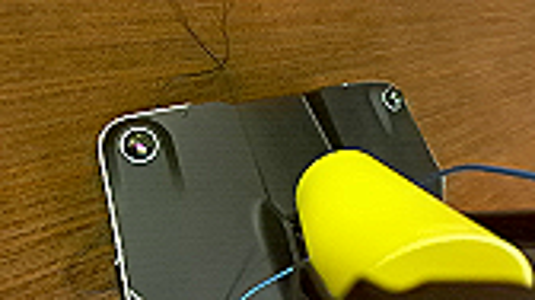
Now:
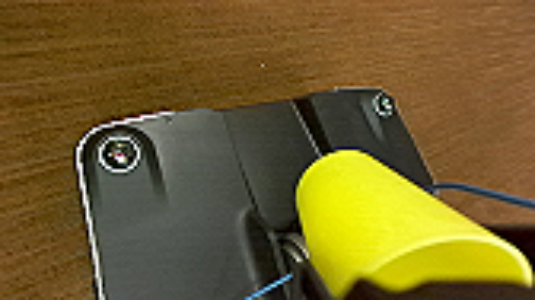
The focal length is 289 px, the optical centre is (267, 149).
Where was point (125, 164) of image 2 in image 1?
[145, 154]
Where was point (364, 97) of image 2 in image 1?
[374, 91]
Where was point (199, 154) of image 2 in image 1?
[214, 146]
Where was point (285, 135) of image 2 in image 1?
[295, 128]
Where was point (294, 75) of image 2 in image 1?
[303, 69]
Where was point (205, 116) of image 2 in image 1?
[219, 109]
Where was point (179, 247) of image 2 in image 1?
[197, 234]
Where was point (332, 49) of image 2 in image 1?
[340, 44]
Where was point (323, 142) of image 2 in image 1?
[332, 134]
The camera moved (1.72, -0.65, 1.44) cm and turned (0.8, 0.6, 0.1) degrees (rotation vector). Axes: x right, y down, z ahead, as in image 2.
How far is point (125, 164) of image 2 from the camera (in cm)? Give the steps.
Same point in image 1: (145, 154)
Lens distortion: small
With the camera's turn undone = (145, 154) rotated by (-0.8, -0.6, -0.1) degrees = (141, 158)
Disparity in x = 141 − 125 = 16 px
Pixels from centre = 141 − 267 = -126 px
Depth = (focal length × move right − pixels from centre × move ahead) ÷ disparity = (289 × 1.72 − (-126) × 1.44) ÷ 16 = (497.08 − (-181.44)) ÷ 16 = 678.52 ÷ 16 = 42.4 cm
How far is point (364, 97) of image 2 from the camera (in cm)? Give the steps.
Same point in image 1: (374, 91)
Lens distortion: small
With the camera's turn undone = (374, 91) rotated by (-0.8, -0.6, -0.1) degrees = (370, 95)
Disparity in x = 370 − 364 = 6 px, too small to triangulate
Depth by eye ≈ 65.6 cm
